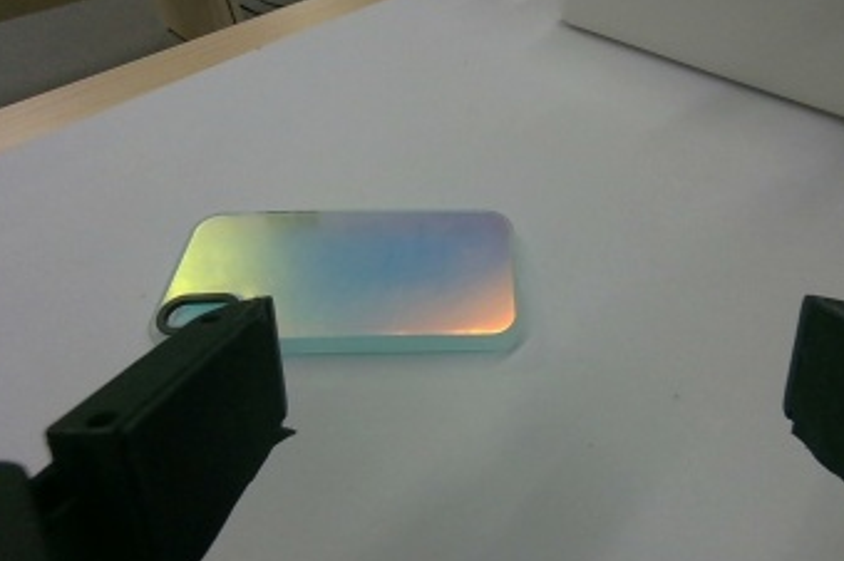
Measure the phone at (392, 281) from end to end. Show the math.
Physical size ≈ 14.8 cm
Endpoints: (172, 281), (515, 281)
Size in pixels = 515 - 172 = 343 px
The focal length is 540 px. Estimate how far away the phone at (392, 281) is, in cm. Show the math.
Distance from the camera = focal length × physical size / size in pixels = 540 × 14.8 / 343 = 23.3 cm
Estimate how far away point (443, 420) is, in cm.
19.4
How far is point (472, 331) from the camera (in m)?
0.219
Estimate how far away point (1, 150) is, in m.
0.294
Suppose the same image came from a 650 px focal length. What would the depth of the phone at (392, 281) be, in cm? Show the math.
Distance from the camera = focal length × physical size / size in pixels = 650 × 14.8 / 343 = 28.0 cm
